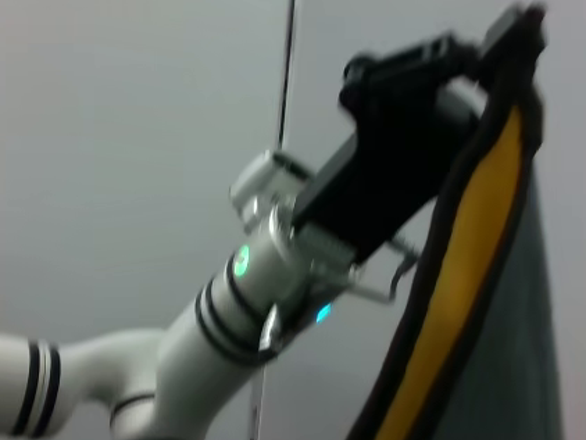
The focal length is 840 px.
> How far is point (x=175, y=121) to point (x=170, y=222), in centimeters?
8.9 centimetres.
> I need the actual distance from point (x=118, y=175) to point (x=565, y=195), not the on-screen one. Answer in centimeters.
39.4 centimetres.
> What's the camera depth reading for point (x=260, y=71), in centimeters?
74.5 centimetres.
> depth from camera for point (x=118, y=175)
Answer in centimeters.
72.3 centimetres.
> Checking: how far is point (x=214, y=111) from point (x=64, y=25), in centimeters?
14.8 centimetres.
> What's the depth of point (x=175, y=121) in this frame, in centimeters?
73.3 centimetres.
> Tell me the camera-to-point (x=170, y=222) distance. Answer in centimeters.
72.0 centimetres.
